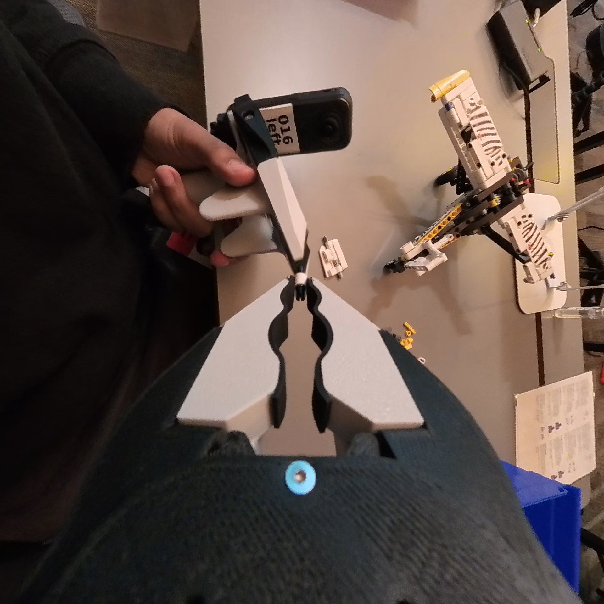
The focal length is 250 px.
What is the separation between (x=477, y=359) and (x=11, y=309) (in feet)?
1.79

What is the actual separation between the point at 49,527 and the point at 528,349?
0.72 meters

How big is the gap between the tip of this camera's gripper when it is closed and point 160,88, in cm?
110.7

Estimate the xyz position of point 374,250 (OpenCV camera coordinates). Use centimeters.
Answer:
(9.8, -6.9, 34.2)

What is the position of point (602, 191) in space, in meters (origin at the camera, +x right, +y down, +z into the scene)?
(0.457, -0.167, 0.385)

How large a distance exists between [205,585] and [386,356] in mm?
66

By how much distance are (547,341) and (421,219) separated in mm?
386

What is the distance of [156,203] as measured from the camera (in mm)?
200

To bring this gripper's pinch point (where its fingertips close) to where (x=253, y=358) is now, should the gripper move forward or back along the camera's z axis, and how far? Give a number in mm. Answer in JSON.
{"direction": "back", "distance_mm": 71}

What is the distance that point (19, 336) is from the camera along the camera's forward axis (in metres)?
0.16

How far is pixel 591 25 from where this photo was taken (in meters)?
2.05

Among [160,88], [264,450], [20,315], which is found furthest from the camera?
[160,88]

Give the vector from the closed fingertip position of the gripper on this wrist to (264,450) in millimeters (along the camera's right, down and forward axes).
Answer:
(-41, 177, 124)

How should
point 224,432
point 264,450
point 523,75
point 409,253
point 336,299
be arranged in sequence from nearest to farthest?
point 224,432, point 336,299, point 264,450, point 409,253, point 523,75

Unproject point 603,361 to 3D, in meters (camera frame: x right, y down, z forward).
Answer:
(2.426, 0.478, 2.041)

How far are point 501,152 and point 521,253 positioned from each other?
0.410 feet

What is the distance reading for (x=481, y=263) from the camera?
1.399 ft

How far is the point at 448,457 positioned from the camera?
0.187ft

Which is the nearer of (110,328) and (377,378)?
(377,378)

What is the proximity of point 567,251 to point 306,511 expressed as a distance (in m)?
0.75

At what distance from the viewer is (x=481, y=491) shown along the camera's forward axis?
51mm

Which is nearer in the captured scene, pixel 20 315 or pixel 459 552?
pixel 459 552

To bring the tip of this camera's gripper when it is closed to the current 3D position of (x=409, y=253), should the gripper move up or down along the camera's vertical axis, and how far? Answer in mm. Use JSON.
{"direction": "up", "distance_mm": 43}

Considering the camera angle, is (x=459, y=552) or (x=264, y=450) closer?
(x=459, y=552)

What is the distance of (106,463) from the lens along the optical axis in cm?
5.6

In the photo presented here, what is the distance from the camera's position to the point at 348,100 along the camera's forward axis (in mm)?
208

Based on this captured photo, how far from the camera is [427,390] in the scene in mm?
72
